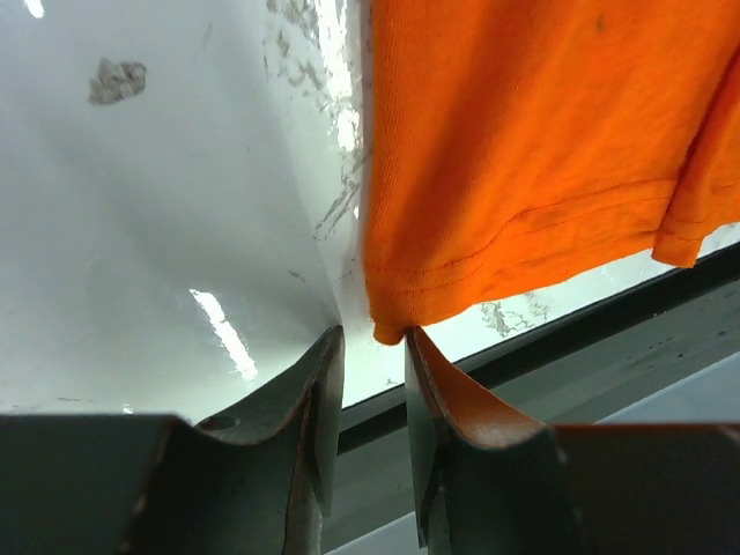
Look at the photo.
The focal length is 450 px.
Query: Checking: how far is point (171, 19) from my camera right now (millimetres)? Leave out the unit.
Result: 76
Query: Checking: how far is point (38, 36) from my camera right now (millimetres)? Leave out the unit.
Result: 71
Query: What's the camera depth reading for point (722, 436) (millimetres)? Leave out the unit.
Result: 33
